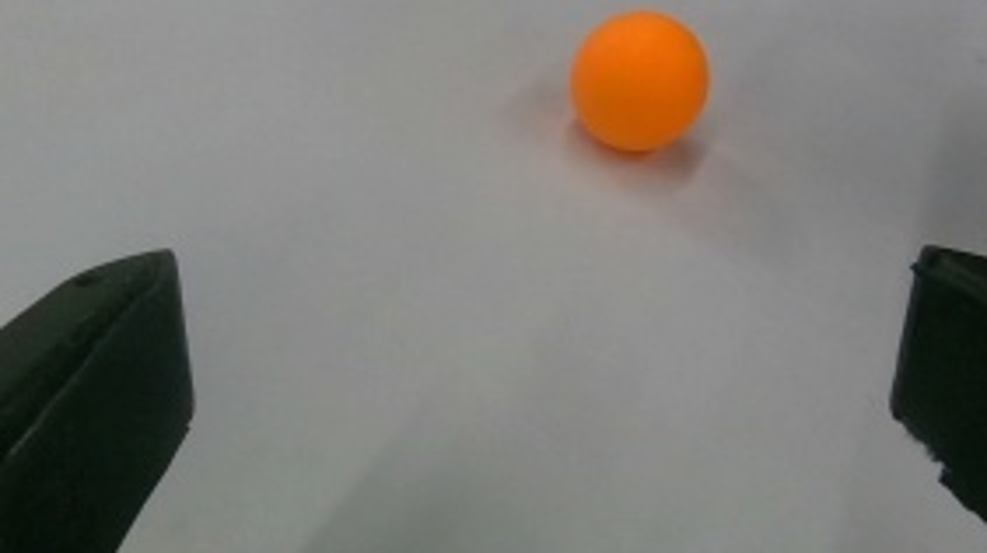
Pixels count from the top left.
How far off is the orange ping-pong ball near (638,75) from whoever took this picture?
8.2 inches.
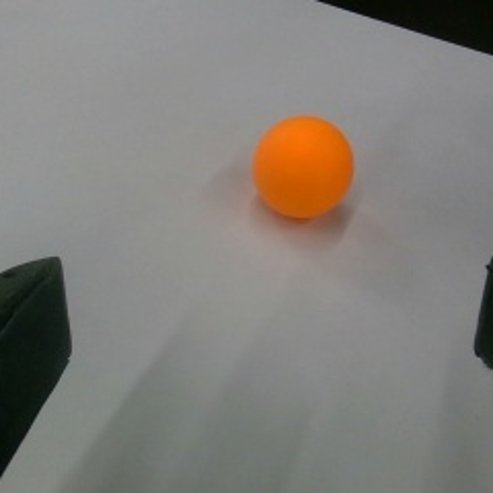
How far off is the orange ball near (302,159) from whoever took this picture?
6.4 inches.
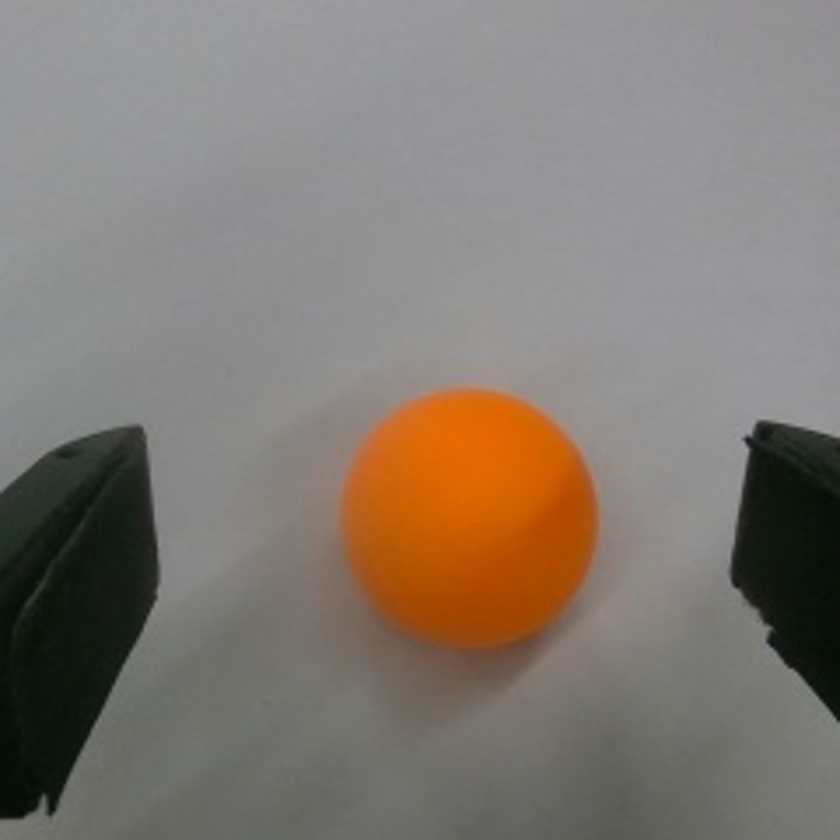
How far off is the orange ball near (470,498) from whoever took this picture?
4.2 inches.
